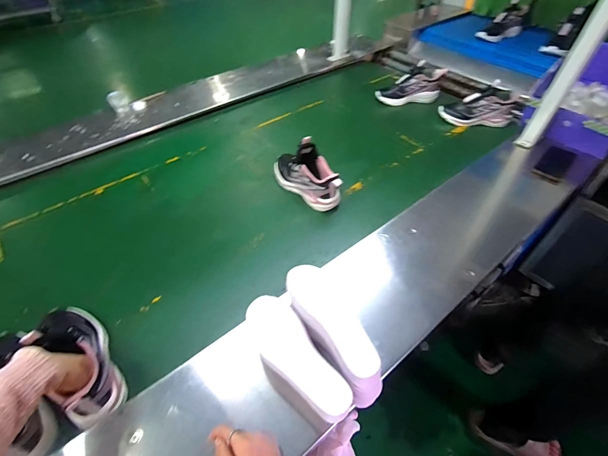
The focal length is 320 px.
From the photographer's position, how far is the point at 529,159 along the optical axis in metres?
1.03

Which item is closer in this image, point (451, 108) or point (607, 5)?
point (607, 5)

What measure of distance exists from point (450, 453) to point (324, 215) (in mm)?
884

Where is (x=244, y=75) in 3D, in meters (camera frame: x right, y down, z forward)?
(-0.250, -0.643, 1.346)

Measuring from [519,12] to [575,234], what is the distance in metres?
0.94

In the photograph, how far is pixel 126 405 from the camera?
0.51m

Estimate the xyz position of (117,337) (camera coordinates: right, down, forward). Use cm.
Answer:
(-36.1, 21.2, 61.7)

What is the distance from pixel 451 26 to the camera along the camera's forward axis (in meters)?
1.53

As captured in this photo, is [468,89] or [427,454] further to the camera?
[468,89]

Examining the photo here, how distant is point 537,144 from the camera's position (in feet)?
3.33

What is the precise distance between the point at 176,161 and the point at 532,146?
3.591 ft

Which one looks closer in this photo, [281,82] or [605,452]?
[605,452]

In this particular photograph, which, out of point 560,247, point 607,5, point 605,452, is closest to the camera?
point 607,5

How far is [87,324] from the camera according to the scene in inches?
23.62

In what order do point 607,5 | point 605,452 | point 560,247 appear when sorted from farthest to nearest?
point 560,247 > point 605,452 > point 607,5

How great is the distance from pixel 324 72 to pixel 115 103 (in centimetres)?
87.1

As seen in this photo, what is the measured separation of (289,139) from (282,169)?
20.6cm

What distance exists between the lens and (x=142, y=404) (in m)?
0.51

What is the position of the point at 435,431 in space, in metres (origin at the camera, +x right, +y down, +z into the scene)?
(0.435, 0.673, 1.052)

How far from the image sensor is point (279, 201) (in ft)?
2.89

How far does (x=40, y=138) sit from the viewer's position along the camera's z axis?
974 millimetres

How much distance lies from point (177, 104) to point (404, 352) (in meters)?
1.11

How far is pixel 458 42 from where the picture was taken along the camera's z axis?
1.41 m
